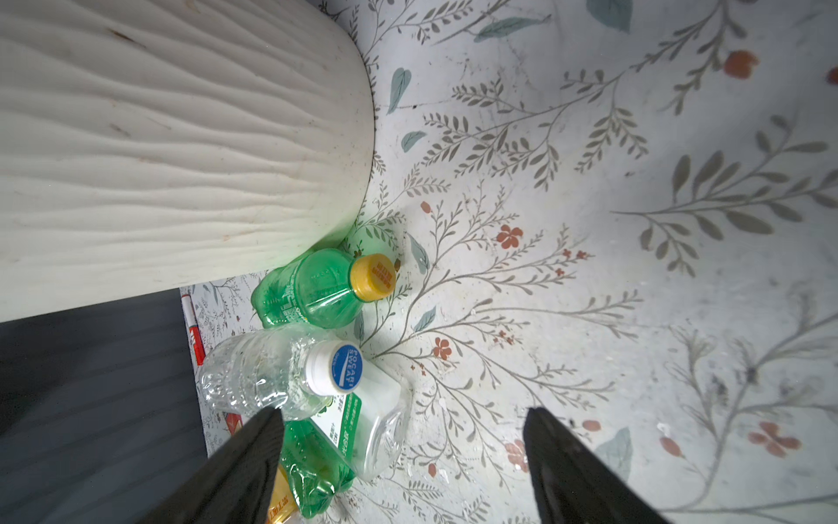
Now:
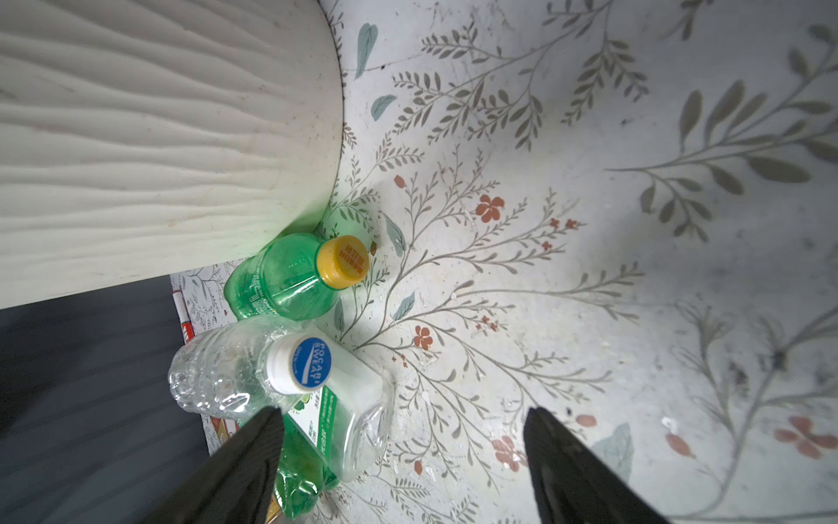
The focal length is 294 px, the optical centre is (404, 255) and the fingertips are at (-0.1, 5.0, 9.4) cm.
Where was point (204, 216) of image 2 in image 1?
[253, 232]
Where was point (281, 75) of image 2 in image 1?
[326, 111]
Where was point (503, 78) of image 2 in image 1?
[524, 128]
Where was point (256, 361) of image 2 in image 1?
[293, 364]
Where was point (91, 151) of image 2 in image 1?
[176, 177]
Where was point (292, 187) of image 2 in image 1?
[327, 208]
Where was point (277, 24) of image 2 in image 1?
[325, 67]
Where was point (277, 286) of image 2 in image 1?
[310, 296]
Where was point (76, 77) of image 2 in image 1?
[174, 117]
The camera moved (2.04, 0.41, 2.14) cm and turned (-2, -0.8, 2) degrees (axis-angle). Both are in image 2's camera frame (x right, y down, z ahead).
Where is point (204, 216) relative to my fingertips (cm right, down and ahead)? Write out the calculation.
In image 1: (253, 232)
Lens distortion: small
With the camera's turn undone = (253, 232) rotated by (2, 0.8, -2) degrees = (257, 227)
Parallax in x = 257 − 204 = 53 px
Pixels from centre = 257 − 404 = -147 px
Depth = (focal length × move right − pixels from centre × move ahead) ÷ parallax = (294 × 2.04 − (-147) × 2.14) ÷ 53 = (599.76 − (-314.58)) ÷ 53 = 914.34 ÷ 53 = 17.3 cm
Right of the camera = (x − centre x) × depth ÷ focal length = (204 − 404) × 17.3 ÷ 294 = -11.8 cm
Down from the camera = (y − centre y) × depth ÷ focal length = (216 − 255) × 17.3 ÷ 294 = -2.3 cm
Offset = (right, down, depth) − fingertips = (-11.8, -2.3, 17.3) − (-0.1, 5.0, 9.4) = (-11.7, -7.3, 7.9) cm
Between the fingers? no
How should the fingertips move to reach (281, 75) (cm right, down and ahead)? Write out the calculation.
In image 1: (326, 111)
Lens distortion: small
With the camera's turn undone = (326, 111) rotated by (2, 0.8, -2) degrees = (324, 101)
Parallax in x = 324 − 281 = 43 px
Pixels from centre = 324 − 404 = -80 px
Depth = (focal length × move right − pixels from centre × move ahead) ÷ parallax = (294 × 2.04 − (-80) × 2.14) ÷ 43 = (599.76 − (-171.2)) ÷ 43 = 770.96 ÷ 43 = 17.9 cm
Right of the camera ≈ -7.5 cm
Down from the camera ≈ -10.3 cm
Offset = (right, down, depth) − fingertips = (-7.5, -10.3, 17.9) − (-0.1, 5.0, 9.4) = (-7.4, -15.3, 8.5) cm
Between the fingers? no
